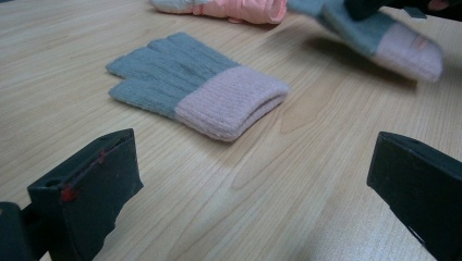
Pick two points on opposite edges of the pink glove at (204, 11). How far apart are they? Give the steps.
Real size ≈ 18.0 cm
Endpoints: (160, 11), (286, 11)
Apparent size = 286 - 160 = 126 px
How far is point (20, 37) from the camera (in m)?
0.277
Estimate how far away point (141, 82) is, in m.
0.200
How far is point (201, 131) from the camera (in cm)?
16.8
